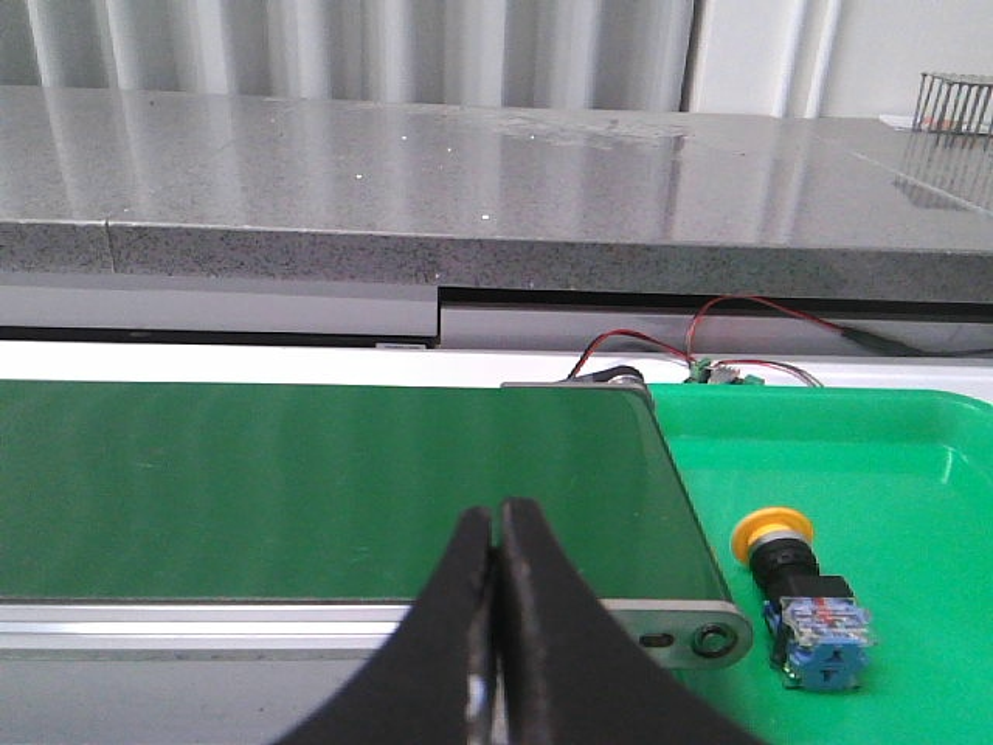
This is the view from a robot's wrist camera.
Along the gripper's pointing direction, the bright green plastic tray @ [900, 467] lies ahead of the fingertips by 11 inches.
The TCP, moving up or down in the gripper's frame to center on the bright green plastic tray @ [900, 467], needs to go 5 inches down.
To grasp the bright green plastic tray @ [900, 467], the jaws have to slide right.
